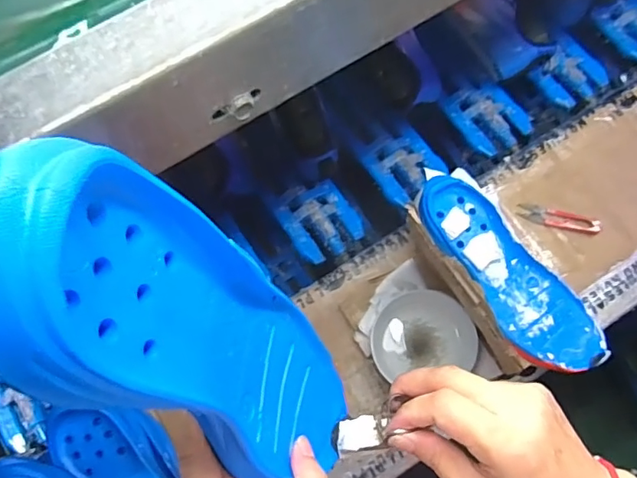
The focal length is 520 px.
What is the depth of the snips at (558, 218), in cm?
64.0
